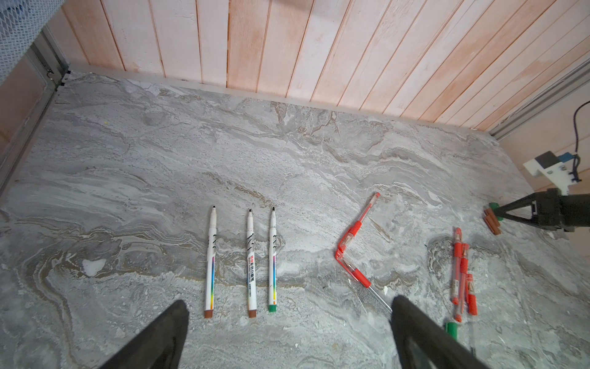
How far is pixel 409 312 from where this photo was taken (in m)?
0.080

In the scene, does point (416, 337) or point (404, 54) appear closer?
point (416, 337)

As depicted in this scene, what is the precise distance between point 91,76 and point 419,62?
2.173ft

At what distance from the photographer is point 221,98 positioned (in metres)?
0.410

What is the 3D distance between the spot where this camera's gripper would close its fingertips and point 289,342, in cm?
20.1

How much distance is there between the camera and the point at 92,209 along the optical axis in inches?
10.21

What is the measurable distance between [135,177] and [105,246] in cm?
9.2

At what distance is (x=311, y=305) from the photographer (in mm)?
280

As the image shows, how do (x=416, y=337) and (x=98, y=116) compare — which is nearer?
(x=416, y=337)

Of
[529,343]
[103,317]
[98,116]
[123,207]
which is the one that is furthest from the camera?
[529,343]

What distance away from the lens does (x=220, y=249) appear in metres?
0.280

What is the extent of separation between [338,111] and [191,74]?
13.04 inches

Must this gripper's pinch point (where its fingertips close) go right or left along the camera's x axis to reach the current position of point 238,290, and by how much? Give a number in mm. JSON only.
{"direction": "left", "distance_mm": 63}

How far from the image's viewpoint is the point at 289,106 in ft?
1.498

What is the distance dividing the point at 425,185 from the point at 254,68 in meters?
0.447

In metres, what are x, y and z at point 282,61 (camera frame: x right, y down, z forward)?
(-0.013, -0.252, 0.432)

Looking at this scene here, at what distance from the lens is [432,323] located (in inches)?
2.98

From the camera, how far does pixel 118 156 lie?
0.299m

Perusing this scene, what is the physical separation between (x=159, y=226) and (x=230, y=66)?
12.77 inches

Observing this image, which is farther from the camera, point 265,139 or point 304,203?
point 265,139

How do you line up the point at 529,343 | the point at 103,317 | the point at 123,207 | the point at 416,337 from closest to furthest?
1. the point at 416,337
2. the point at 103,317
3. the point at 123,207
4. the point at 529,343

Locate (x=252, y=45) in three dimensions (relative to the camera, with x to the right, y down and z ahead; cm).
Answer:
(-7.1, -26.2, 40.0)

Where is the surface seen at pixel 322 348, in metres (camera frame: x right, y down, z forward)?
(0.043, 0.186, 0.261)

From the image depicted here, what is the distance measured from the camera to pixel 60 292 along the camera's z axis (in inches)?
8.50

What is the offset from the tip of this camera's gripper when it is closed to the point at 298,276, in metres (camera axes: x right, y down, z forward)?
(0.014, 0.063, 0.199)

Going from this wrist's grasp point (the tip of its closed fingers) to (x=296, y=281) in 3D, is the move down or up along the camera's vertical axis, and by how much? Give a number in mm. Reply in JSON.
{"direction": "down", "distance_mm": 68}

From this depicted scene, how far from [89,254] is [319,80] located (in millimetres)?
493
